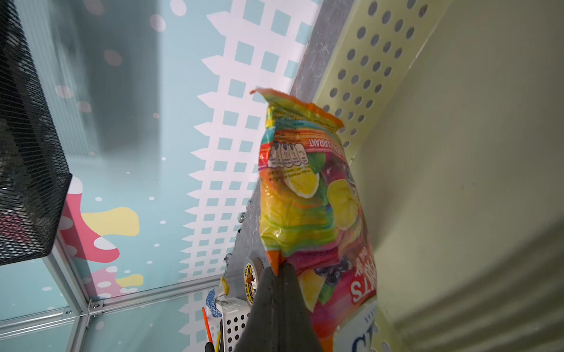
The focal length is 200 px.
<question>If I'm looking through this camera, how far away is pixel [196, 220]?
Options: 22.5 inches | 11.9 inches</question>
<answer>22.5 inches</answer>
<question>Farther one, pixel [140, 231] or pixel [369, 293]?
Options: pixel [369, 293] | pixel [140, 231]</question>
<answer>pixel [140, 231]</answer>
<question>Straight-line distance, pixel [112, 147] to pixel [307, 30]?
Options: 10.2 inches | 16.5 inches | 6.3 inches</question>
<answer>16.5 inches</answer>
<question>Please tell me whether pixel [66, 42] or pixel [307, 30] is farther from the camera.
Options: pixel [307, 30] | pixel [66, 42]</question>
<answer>pixel [307, 30]</answer>
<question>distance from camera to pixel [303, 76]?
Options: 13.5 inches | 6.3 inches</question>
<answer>13.5 inches</answer>
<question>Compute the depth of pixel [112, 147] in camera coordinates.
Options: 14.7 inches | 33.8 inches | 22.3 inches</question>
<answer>14.7 inches</answer>
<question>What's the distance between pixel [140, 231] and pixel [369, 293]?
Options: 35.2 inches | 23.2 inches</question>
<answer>23.2 inches</answer>
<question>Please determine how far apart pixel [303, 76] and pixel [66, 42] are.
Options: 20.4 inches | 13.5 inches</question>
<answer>13.5 inches</answer>
